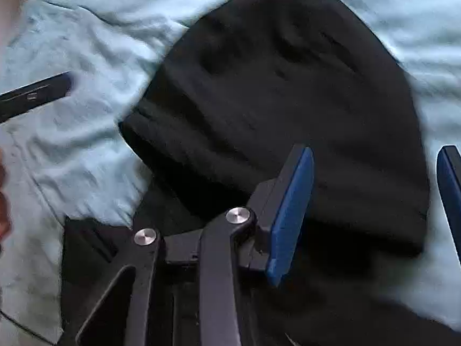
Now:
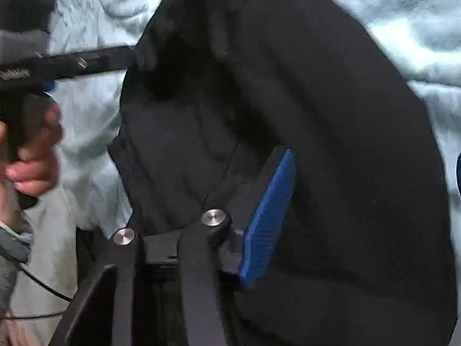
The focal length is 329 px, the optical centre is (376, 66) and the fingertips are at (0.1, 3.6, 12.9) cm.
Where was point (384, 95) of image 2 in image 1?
[384, 87]
